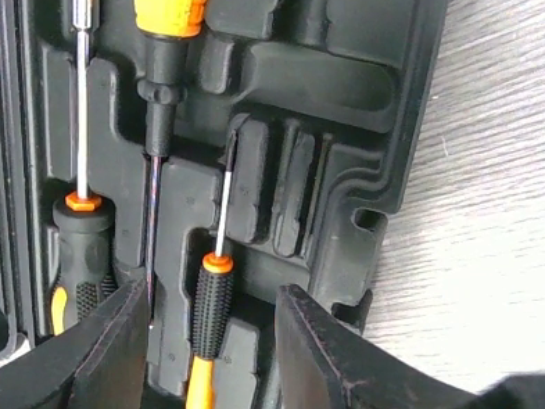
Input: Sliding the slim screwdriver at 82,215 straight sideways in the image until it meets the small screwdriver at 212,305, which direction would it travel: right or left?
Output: Right.
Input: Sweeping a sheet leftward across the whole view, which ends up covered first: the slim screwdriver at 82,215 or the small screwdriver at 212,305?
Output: The small screwdriver.
